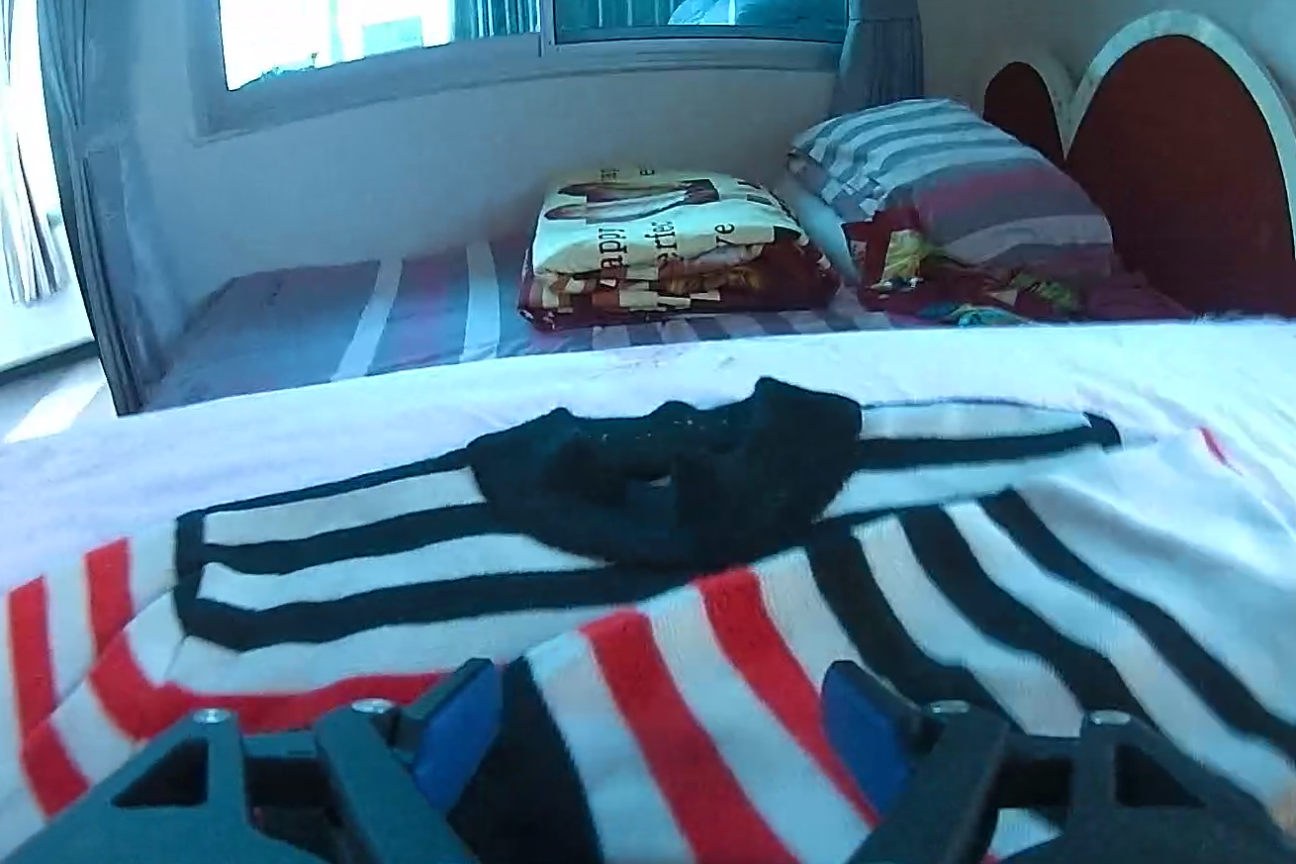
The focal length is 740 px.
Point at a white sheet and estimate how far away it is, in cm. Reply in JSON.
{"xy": [1278, 401], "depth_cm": 33.9}
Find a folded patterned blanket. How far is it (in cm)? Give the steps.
Location: (675, 242)
Endpoints: (526, 255), (803, 232)
Size in the image = √((803 - 526)² + (255 - 232)²) = 278 px
True size ≈ 44.7 cm
Depth = focal length × true size / size in the image = 740 × 44.7 / 278 = 119.0 cm
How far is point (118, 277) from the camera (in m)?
1.260
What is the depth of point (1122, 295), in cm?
115.5
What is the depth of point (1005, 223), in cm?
112.8
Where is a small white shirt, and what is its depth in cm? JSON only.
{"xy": [1031, 559], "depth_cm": 22.1}
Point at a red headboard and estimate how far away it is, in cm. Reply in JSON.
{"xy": [1209, 173], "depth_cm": 100.4}
